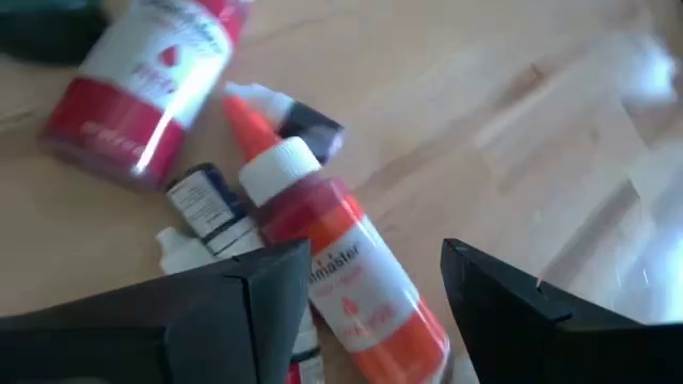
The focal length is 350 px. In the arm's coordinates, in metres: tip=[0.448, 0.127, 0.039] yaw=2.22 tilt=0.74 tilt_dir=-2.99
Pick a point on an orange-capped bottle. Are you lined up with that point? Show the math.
Orange-capped bottle: at (342, 256)
Going straight down, the gripper lands at: (368, 253)
Gap right in the picture ≈ -0.009 m
Gap up in the picture ≈ -0.001 m
Picture right, in the arm's axes = (cos(yaw), sin(yaw)) = (cos(2.22), sin(2.22)) = (-0.605, 0.797)
Picture up, in the arm's axes = (-sin(yaw), cos(yaw)) = (-0.797, -0.605)
Move = gap right · picture right + gap up · picture up = -0.009 · (-0.605, 0.797) + (-0.001) · (-0.797, -0.605) = (0.006, -0.007) m
Goal = tip + move = (0.448, 0.127) + (0.006, -0.007) = (0.454, 0.120) m
Length of the move = √(0.006² + (-0.007)²) = 0.009 m
Lined up (within 0.02 m)? 0.009 < 0.02, so yes
